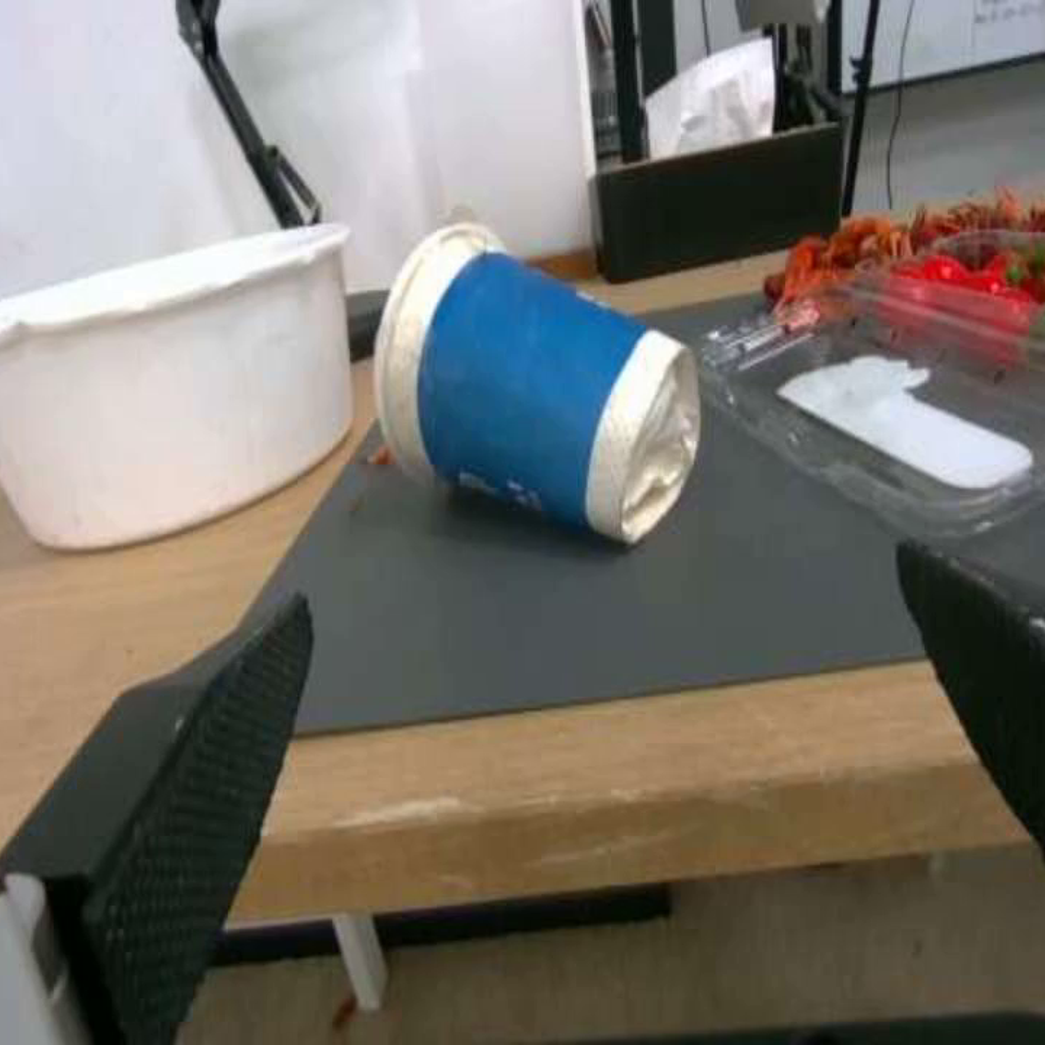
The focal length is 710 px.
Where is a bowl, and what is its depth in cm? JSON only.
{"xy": [144, 380], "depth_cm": 32.3}
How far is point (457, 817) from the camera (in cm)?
17.7
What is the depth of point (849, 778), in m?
0.164
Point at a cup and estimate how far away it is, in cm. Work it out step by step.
Pixel: (540, 399)
Edge pixels: (378, 328), (700, 432)
Apparent size = sqrt((700 - 378)**2 + (432 - 328)**2) = 338 px
True size ~ 13.4 cm
Distance = focal length * true size / apparent size = 710 * 13.4 / 338 = 28.1 cm
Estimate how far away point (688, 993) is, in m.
0.954
